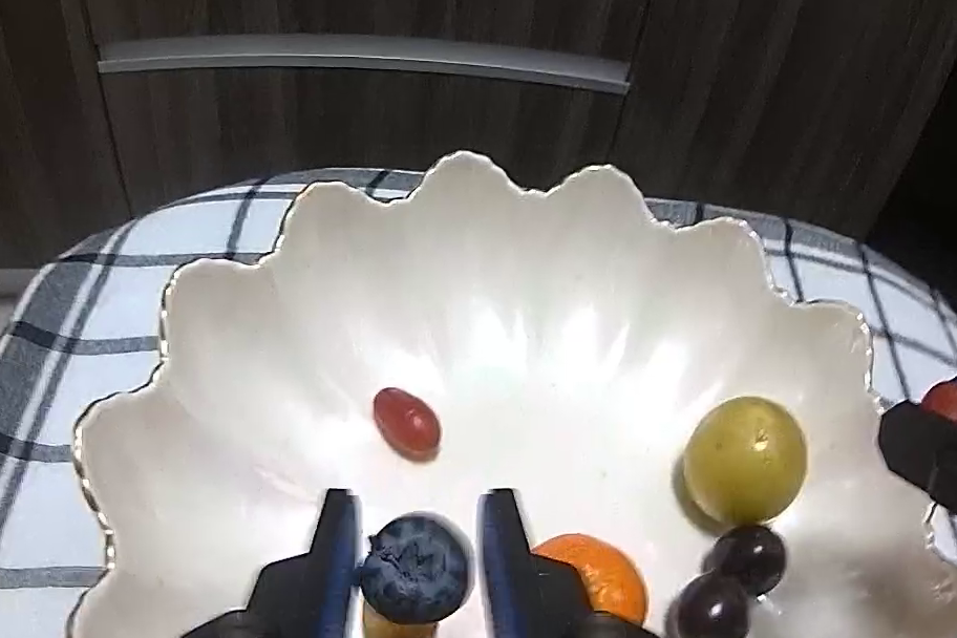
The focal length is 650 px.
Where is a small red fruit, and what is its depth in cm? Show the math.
Position in the image: (406, 424)
Endpoints: (376, 394), (437, 455)
Size in pixels = √((437 - 376)² + (455 - 394)²) = 86 px
Real size ≈ 3.1 cm
Distance = focal length · real size / size in pixels = 650 · 3.1 / 86 = 23.4 cm
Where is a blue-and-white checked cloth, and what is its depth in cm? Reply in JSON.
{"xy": [7, 471], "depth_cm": 21.2}
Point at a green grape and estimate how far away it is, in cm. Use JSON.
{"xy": [744, 473], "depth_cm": 19.7}
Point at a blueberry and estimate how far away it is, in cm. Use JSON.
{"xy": [413, 568], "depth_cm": 11.2}
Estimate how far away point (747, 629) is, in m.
0.179
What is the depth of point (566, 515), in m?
0.226
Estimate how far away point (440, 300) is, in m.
0.260
